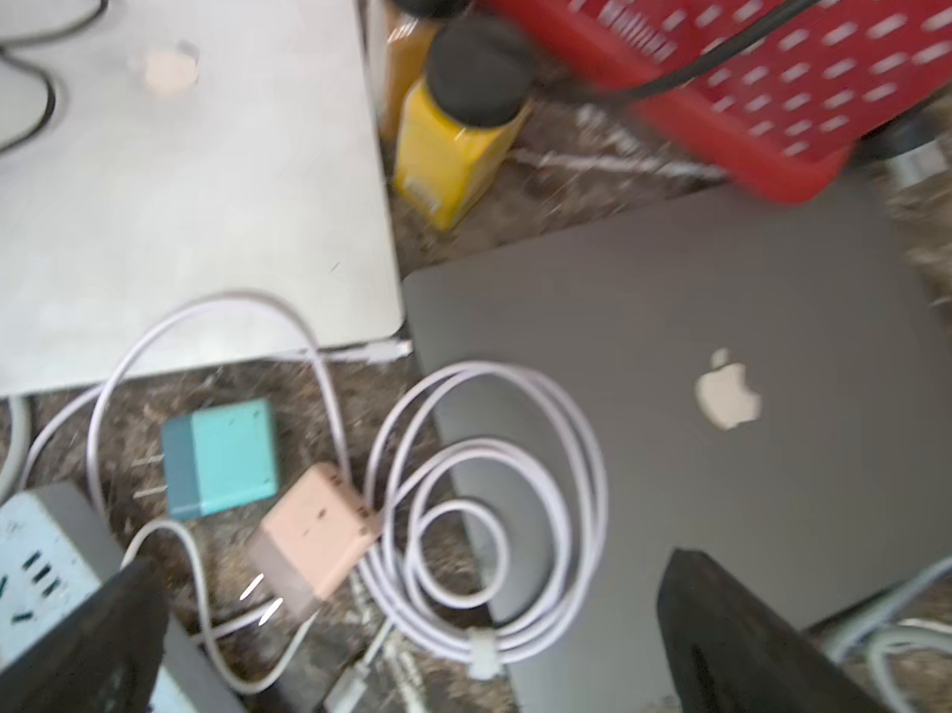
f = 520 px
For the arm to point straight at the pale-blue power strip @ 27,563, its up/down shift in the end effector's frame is 9.1 cm down.
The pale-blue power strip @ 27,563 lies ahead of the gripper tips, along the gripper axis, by 7.1 cm.
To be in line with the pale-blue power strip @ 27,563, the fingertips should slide 15.3 cm left.
